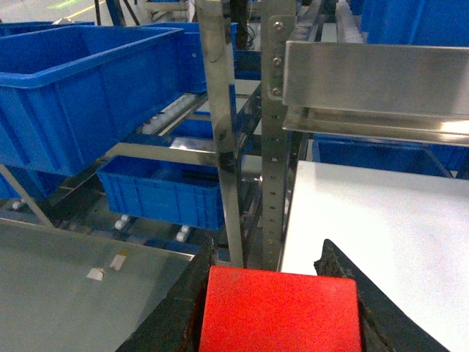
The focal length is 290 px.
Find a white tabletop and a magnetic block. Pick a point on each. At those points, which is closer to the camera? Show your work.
White tabletop: at (374, 221), depth ≈ 37.9 cm
Magnetic block: at (278, 312), depth ≈ 6.4 cm
Compare the depths: 6.4 < 37.9
Closer to the camera: magnetic block
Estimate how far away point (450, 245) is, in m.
0.349
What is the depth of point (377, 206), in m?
0.397
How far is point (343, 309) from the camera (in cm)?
6.9
